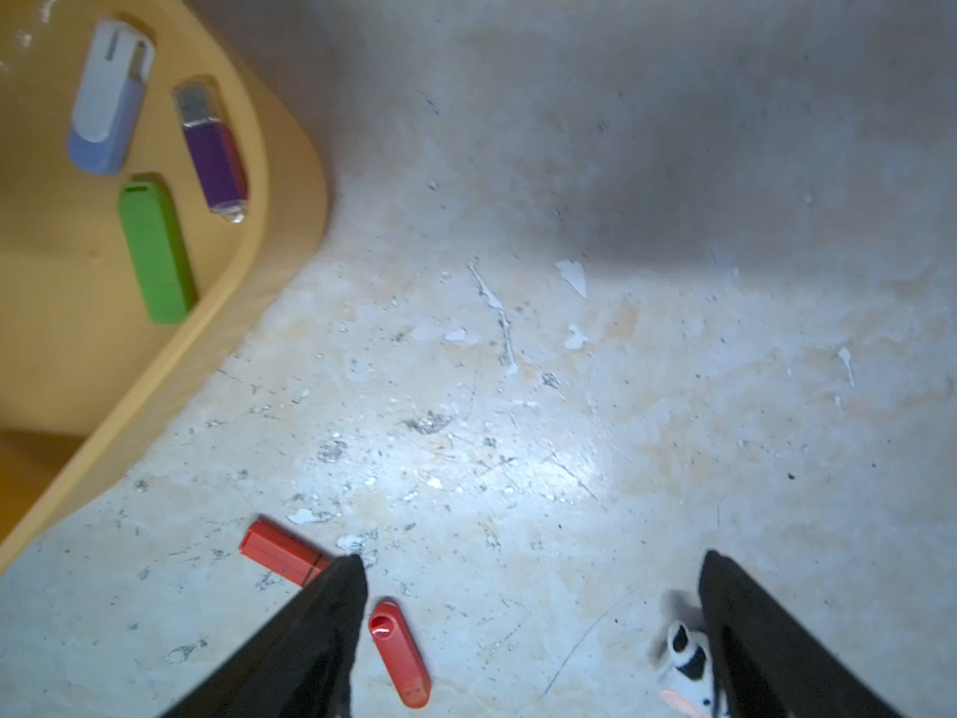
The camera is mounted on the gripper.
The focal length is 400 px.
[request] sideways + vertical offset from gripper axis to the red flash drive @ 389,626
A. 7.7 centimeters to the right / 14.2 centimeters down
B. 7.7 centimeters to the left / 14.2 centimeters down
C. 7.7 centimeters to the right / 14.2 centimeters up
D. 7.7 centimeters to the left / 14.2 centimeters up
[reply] B
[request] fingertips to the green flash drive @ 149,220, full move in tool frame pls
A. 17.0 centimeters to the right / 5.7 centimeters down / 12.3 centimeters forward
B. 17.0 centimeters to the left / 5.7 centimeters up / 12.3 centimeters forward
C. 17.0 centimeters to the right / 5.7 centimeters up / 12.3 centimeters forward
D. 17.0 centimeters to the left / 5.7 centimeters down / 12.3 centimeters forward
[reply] B
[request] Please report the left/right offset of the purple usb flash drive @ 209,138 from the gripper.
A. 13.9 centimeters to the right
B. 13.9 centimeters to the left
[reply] B
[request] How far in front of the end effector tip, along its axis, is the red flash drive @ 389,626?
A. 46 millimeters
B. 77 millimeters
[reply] B
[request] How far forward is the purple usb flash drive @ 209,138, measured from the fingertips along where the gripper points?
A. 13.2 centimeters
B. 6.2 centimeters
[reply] A
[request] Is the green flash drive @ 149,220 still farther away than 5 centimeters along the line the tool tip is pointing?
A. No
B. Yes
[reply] B
